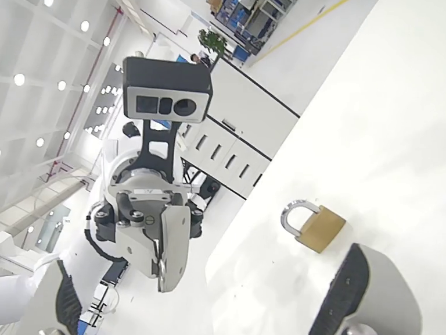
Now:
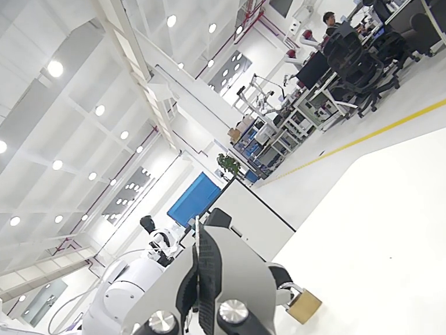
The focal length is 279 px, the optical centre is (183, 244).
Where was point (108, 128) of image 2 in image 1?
[64, 20]
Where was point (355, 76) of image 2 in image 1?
out of view
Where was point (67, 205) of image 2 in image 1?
[44, 125]
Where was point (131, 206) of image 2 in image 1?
[113, 113]
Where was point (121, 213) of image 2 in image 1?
[104, 123]
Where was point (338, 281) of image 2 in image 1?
[368, 189]
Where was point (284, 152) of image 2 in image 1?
[277, 15]
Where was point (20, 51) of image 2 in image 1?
out of view
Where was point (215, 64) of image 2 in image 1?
out of view
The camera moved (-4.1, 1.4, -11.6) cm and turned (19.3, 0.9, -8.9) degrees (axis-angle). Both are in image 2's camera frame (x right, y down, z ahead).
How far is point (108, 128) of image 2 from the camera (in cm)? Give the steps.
In image 1: (64, 20)
Lens distortion: too large to triangulate
Depth by eye ≈ 517.5 cm
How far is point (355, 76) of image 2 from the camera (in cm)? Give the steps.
In image 1: out of view, so can't triangulate
Depth by eye ≈ 329.9 cm
